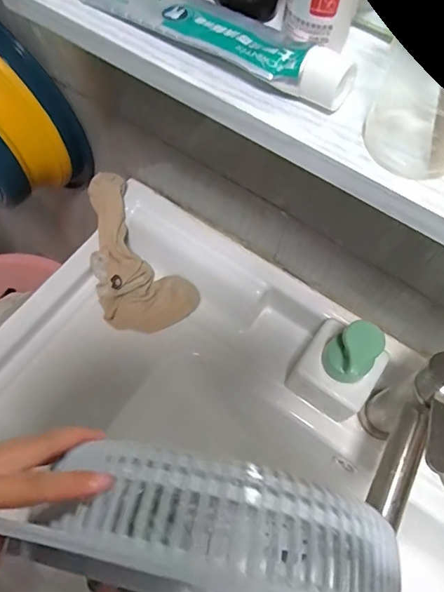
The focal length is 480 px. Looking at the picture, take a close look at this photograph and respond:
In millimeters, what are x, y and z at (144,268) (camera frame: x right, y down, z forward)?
(-94, -34, 572)

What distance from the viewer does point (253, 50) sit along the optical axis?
9.58 inches

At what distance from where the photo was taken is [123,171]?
24.08 inches

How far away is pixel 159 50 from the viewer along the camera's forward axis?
0.862ft

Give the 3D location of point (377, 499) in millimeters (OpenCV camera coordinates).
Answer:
(128, 167, 398)

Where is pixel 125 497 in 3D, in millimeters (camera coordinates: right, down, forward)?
(-54, 114, 271)

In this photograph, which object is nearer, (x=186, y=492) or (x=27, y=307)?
(x=186, y=492)

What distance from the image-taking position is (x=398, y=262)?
0.459 metres

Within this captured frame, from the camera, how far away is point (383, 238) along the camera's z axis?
44.5 centimetres

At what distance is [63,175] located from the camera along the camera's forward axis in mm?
642

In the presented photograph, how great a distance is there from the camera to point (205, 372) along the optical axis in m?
0.566

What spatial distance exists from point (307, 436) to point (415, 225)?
372mm

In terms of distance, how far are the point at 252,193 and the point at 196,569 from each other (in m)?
0.355

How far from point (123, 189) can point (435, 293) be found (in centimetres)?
36.9

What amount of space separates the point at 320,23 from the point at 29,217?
1.416 meters

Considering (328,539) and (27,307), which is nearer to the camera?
(328,539)

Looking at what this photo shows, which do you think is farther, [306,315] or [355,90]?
[306,315]

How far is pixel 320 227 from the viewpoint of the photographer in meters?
0.471

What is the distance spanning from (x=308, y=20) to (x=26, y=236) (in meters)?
1.477

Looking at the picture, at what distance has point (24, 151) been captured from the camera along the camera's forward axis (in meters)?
0.599
